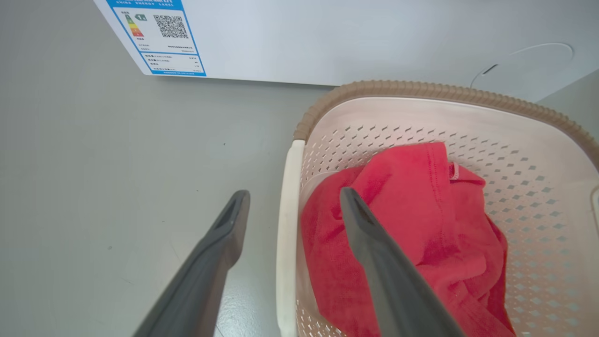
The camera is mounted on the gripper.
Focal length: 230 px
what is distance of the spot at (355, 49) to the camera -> The distance from the camera to the spot at (355, 49) is 27.2 centimetres.
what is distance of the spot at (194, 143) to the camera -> The distance from the camera to the spot at (194, 143) is 33.7 centimetres.
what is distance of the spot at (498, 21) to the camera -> The distance from the camera to the spot at (498, 21) is 22.4 centimetres.
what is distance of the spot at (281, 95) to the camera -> The distance from the camera to the spot at (281, 95) is 36.7 centimetres.
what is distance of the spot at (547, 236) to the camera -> The distance from the camera to the spot at (547, 236) is 23.1 centimetres.
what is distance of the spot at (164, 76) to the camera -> The distance from the camera to the spot at (164, 76) is 36.3 centimetres.
